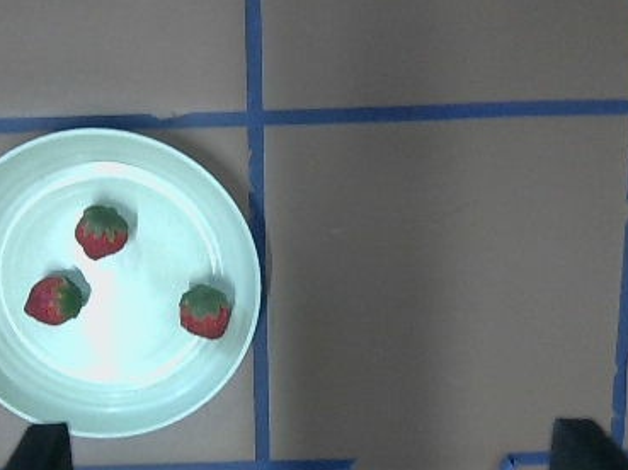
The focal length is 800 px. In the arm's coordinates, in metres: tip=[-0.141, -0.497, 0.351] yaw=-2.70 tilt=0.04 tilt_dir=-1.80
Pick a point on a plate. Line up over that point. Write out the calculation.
Plate: at (2, 339)
Where the gripper would land: (270, 213)
Offset right in the image ≈ -0.173 m
Offset up in the image ≈ -0.076 m
Image right, in the arm's axes = (cos(yaw), sin(yaw)) = (cos(-2.70), sin(-2.70)) = (-0.904, -0.427)
Image up, in the arm's axes = (-sin(yaw), cos(yaw)) = (0.427, -0.904)
Move = offset right × image right + offset up × image up = -0.173 × (-0.904, -0.427) + (-0.076) × (0.427, -0.904) = (0.124, 0.143) m
New position = tip + move = (-0.141, -0.497) + (0.124, 0.143) = (-0.017, -0.354) m
Distance to move = √(0.124² + 0.143²) = 0.189 m
Already lined up (within 0.02 m)? 0.189 ≥ 0.02, so no
